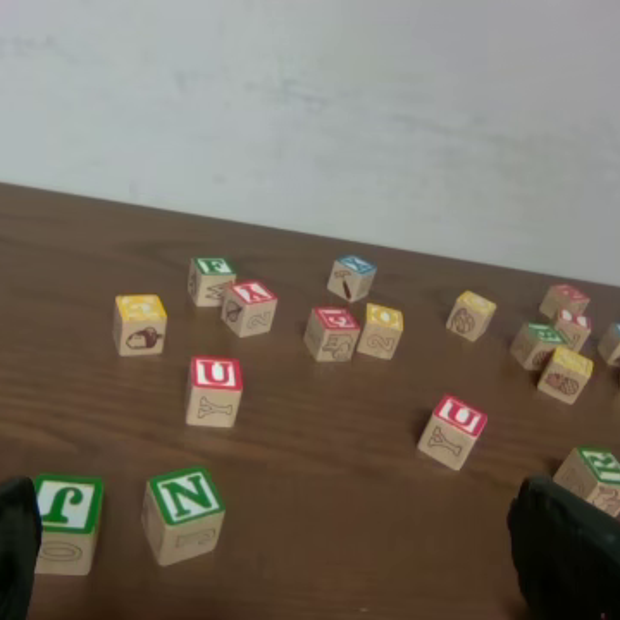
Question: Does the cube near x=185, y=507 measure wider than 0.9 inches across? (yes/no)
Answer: yes

